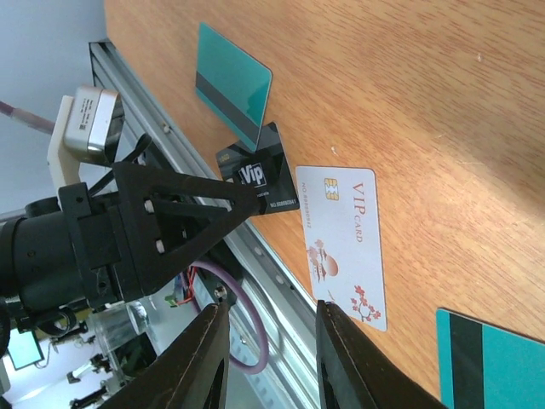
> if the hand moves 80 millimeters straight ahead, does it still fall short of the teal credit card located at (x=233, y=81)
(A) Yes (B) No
A
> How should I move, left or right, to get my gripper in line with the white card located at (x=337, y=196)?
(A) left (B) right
B
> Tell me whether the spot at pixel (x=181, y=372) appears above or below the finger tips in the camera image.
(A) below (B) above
A
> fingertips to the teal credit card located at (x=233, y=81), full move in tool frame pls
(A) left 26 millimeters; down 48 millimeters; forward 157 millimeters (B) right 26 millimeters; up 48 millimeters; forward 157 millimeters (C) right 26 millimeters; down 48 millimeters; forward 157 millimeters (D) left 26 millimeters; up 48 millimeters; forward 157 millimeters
D
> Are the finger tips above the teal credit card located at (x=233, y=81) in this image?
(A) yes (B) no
B
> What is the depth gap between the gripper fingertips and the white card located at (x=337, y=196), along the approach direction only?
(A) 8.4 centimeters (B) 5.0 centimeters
A
